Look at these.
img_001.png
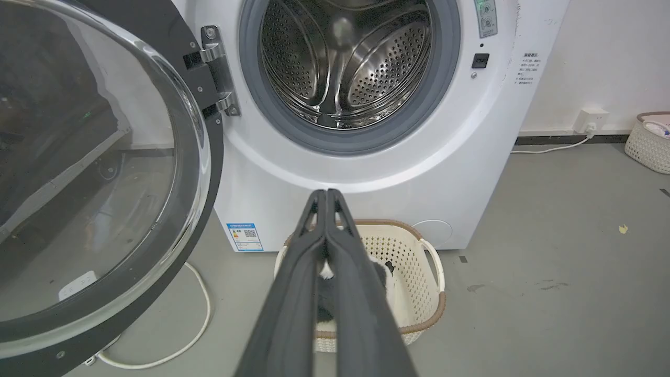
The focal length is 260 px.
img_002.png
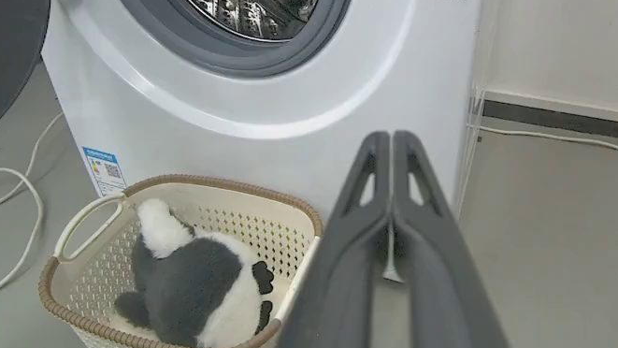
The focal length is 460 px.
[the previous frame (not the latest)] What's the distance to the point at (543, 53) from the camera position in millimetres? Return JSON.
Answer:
{"result_mm": 356}
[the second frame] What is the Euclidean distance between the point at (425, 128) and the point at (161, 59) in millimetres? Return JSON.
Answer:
{"result_mm": 365}
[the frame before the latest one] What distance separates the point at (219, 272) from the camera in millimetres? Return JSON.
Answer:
{"result_mm": 664}
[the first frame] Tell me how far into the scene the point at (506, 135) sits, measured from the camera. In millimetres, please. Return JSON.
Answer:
{"result_mm": 440}
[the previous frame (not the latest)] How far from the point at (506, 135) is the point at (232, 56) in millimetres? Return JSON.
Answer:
{"result_mm": 479}
